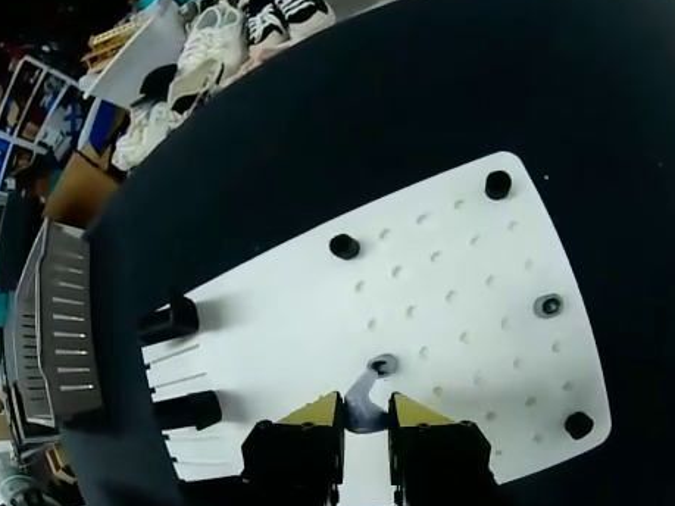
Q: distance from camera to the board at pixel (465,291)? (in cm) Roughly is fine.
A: ~13 centimetres
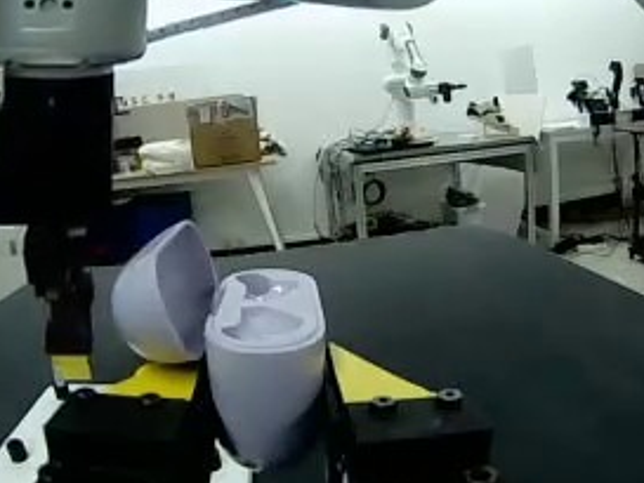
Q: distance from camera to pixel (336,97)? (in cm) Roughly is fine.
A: ~301 centimetres
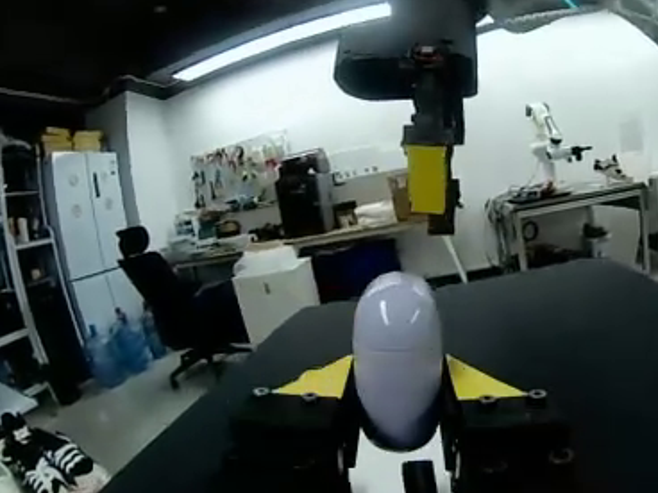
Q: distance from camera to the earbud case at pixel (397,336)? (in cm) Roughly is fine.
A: ~9 centimetres
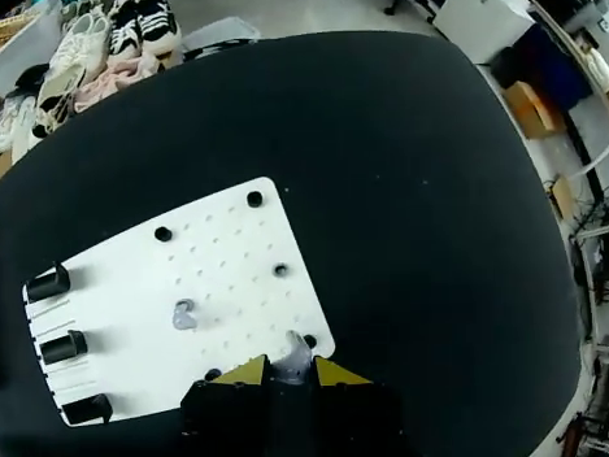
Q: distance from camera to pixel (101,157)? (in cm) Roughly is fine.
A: ~22 centimetres
